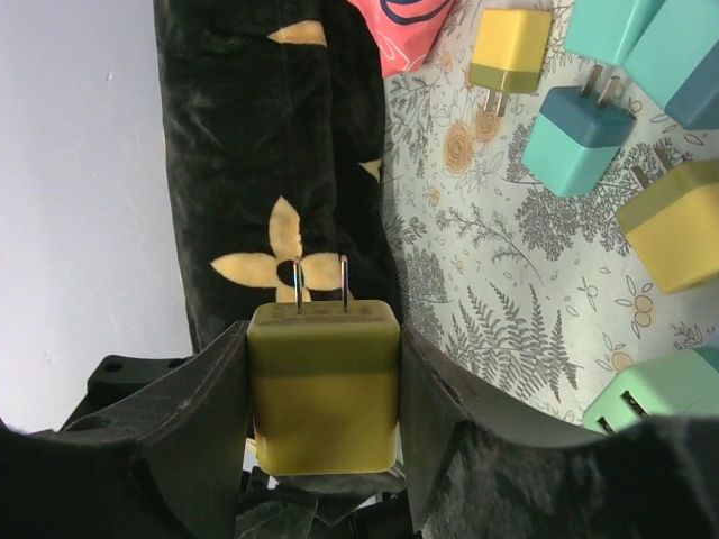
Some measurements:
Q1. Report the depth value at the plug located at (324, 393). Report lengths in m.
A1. About 0.128m.

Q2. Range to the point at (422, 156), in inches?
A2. I'd say 17.3in.

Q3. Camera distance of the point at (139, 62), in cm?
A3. Its depth is about 66.9cm.

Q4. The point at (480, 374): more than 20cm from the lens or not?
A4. yes

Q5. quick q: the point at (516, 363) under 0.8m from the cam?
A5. yes

